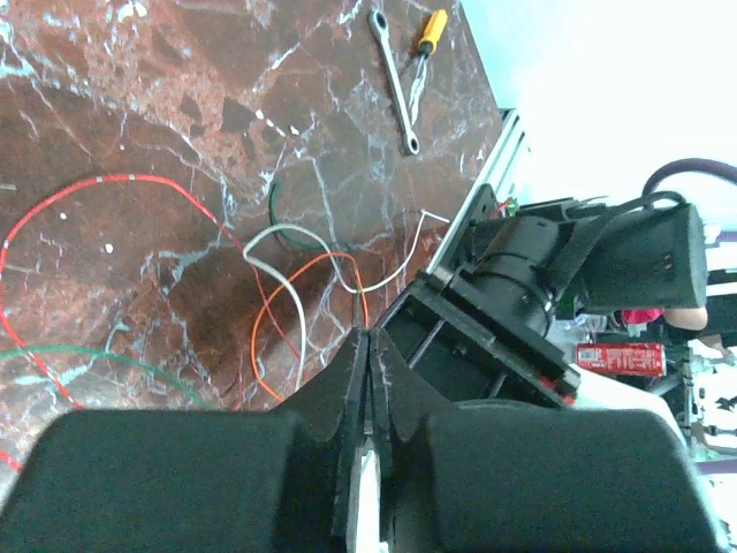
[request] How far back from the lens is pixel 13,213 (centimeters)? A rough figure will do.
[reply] The depth is 20 cm.
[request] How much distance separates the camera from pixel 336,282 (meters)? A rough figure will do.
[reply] Roughly 0.36 m.
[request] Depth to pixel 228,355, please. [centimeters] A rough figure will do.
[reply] That's 28 cm.
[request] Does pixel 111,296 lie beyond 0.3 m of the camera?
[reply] no
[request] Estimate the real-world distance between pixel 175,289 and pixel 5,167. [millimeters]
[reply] About 95 mm apart.
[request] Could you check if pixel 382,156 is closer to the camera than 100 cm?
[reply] yes
